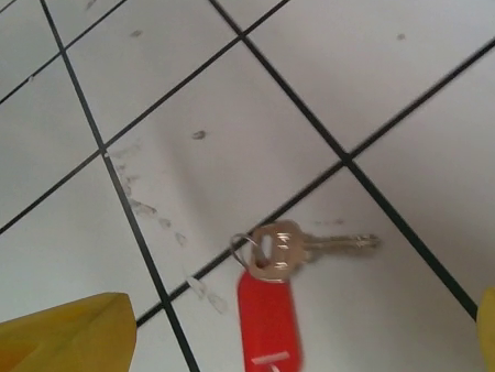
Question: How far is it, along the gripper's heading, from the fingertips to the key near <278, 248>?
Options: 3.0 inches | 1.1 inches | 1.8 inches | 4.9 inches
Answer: 3.0 inches

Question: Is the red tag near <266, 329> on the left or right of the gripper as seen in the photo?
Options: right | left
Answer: left

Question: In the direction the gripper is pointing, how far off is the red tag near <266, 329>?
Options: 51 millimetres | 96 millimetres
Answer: 51 millimetres

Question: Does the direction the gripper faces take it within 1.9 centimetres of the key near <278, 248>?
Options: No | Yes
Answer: No

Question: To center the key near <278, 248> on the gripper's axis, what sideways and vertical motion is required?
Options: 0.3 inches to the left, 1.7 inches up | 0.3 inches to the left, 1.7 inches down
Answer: 0.3 inches to the left, 1.7 inches down

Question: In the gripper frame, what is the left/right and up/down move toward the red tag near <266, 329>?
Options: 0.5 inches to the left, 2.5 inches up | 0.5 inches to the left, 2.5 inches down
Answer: 0.5 inches to the left, 2.5 inches down

